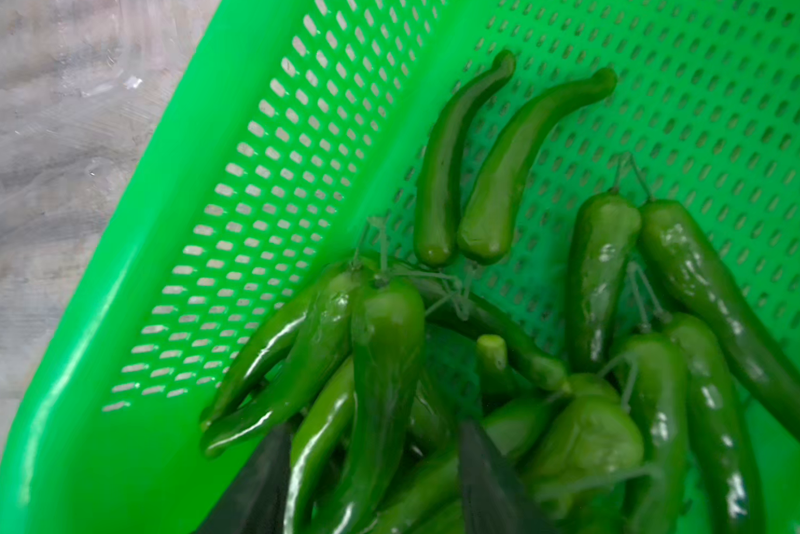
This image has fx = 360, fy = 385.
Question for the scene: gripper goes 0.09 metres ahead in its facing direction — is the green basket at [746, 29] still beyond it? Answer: yes
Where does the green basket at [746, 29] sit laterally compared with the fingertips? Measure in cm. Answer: Probably 16.1 centimetres right.
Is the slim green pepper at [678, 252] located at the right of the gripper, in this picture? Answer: yes
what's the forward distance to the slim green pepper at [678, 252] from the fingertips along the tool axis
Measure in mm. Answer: 56 millimetres ahead.
